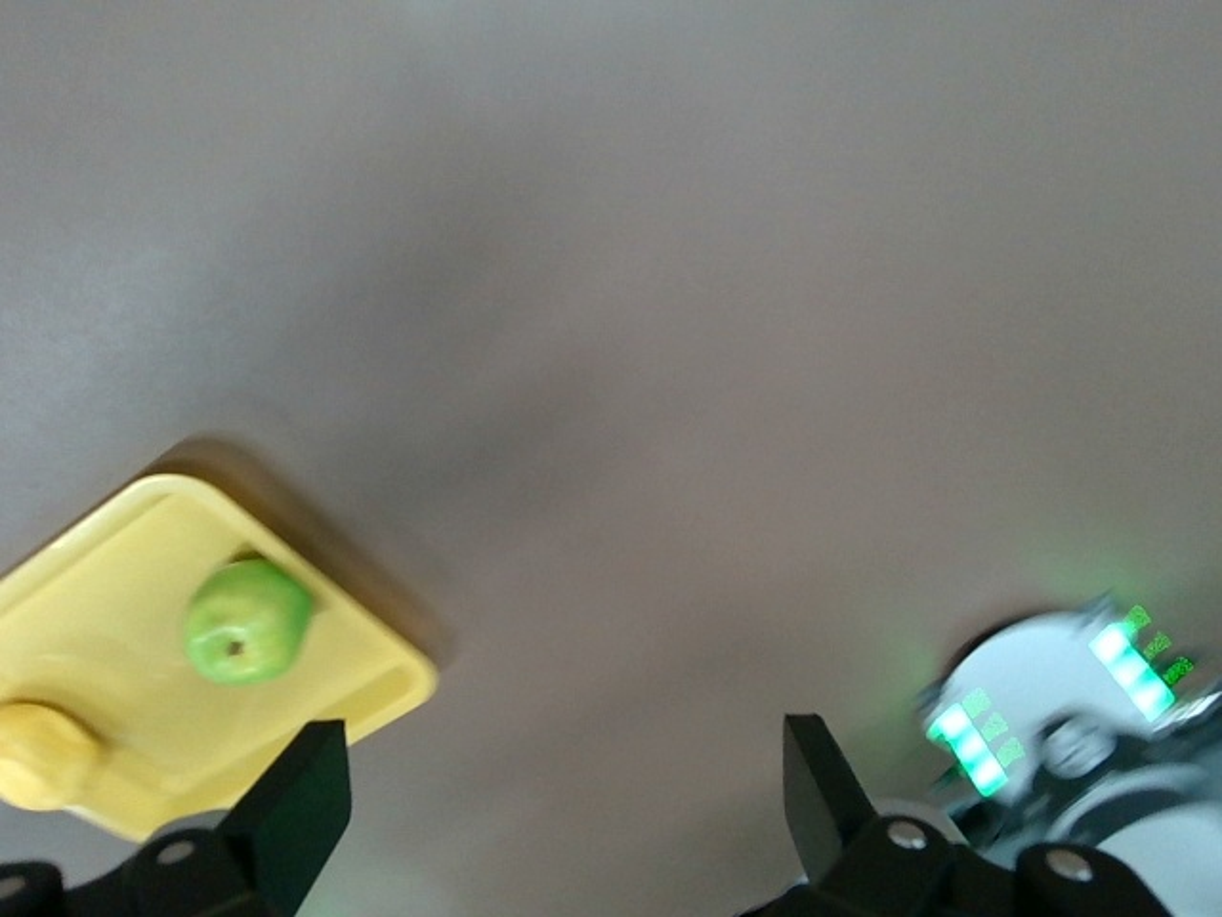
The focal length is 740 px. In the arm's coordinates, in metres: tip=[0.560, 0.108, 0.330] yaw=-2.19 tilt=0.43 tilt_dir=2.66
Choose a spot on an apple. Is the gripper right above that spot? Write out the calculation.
Apple: at (243, 621)
Spot straight below the gripper: (557, 279)
Error right in the image: about -0.214 m
Error up in the image: about -0.200 m
Image right, in the arm's axes = (cos(yaw), sin(yaw)) = (cos(-2.19), sin(-2.19)) = (-0.580, -0.814)
Image up, in the arm's axes = (-sin(yaw), cos(yaw)) = (0.814, -0.580)
Move = error right * image right + error up * image up = -0.214 * (-0.580, -0.814) + (-0.200) * (0.814, -0.580) = (-0.039, 0.290) m
Goal = tip + move = (0.560, 0.108) + (-0.039, 0.290) = (0.521, 0.398) m
Length of the move = sqrt((-0.039)^2 + 0.290^2) = 0.293 m
Lined up (within 0.02 m)? 0.293 >= 0.02, so no
